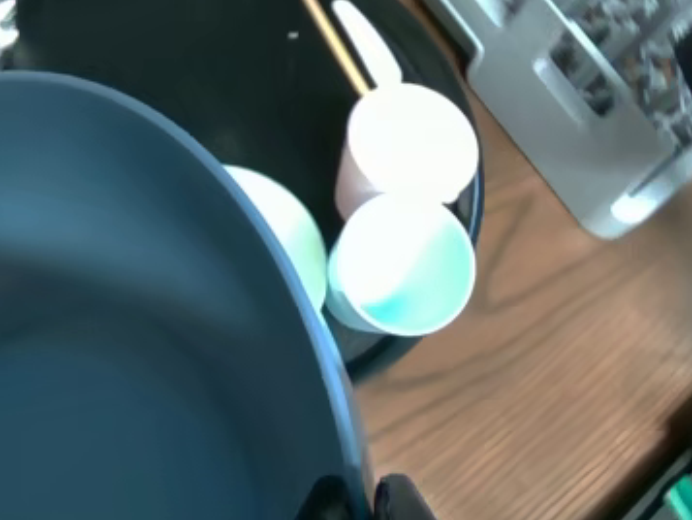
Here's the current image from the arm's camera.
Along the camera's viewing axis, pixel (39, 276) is 152 millimeters out.
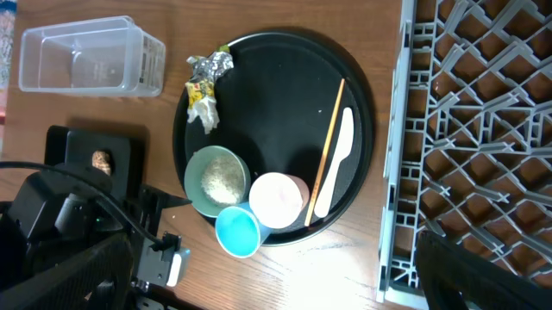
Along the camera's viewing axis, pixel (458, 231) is 379 millimeters out.
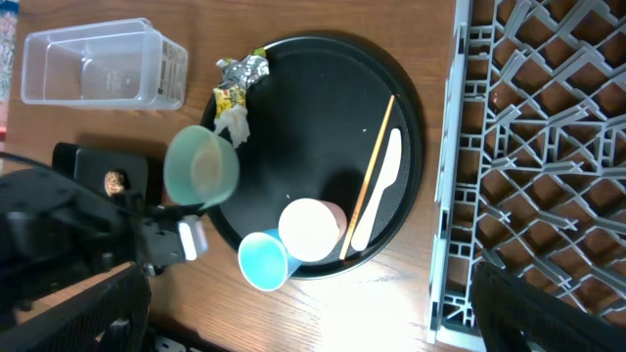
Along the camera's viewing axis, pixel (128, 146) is 621 millimeters out.
